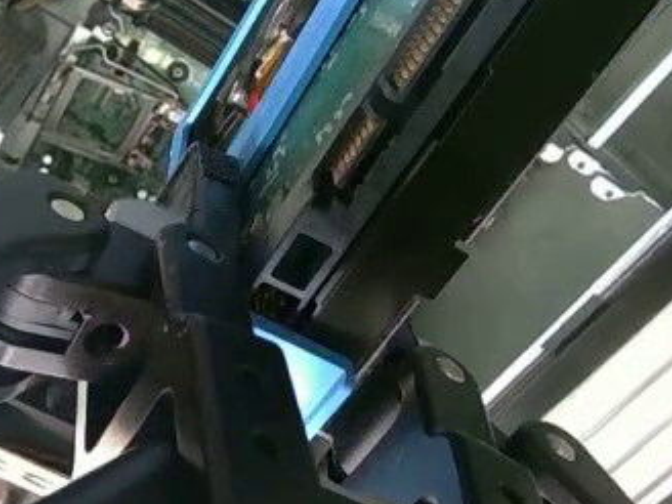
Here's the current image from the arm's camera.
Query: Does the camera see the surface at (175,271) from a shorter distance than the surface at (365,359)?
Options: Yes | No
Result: Yes
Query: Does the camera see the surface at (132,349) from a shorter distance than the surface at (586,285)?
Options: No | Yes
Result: Yes
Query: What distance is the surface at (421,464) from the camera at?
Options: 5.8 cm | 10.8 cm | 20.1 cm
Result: 10.8 cm
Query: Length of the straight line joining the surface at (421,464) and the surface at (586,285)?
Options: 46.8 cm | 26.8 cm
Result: 26.8 cm
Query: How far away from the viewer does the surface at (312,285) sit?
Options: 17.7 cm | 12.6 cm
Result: 12.6 cm
